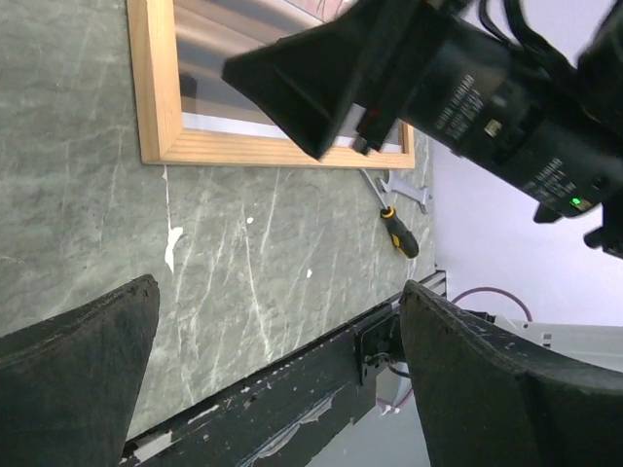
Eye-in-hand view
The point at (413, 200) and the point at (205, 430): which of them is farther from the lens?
The point at (413, 200)
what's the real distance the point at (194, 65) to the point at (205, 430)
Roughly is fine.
271 millimetres
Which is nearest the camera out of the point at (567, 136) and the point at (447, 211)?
The point at (567, 136)
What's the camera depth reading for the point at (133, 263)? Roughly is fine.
266 millimetres
